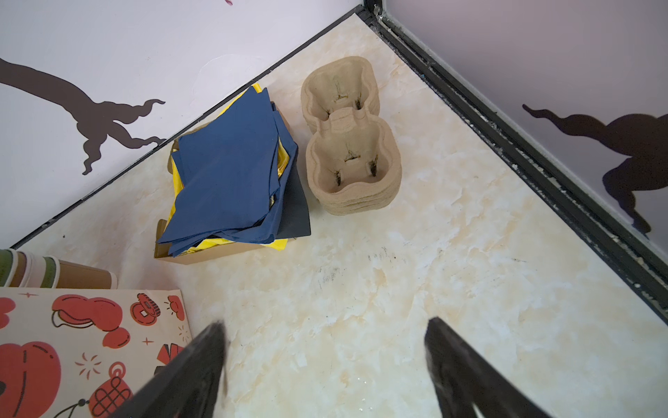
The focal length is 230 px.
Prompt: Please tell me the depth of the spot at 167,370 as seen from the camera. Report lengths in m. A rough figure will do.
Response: 0.07

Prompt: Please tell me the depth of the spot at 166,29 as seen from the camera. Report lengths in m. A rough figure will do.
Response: 0.43

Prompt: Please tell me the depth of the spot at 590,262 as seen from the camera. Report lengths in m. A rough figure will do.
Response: 0.24

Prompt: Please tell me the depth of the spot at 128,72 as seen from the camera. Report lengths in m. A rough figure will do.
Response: 0.45

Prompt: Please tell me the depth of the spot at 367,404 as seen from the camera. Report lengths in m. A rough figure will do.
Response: 0.25

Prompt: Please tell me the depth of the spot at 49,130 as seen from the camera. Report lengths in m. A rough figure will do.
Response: 0.46

